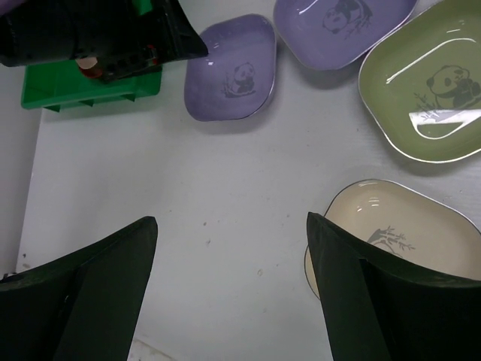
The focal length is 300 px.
Operator: If you compare how far the pale green dish at (419, 78) and the cream plate at (386, 214) are from the gripper's fingertips, which one is farther?
Robot: the pale green dish
Operator: The panda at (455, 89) and the lavender plate at (229, 83): which one is closer to the gripper's fingertips?
Robot: the panda
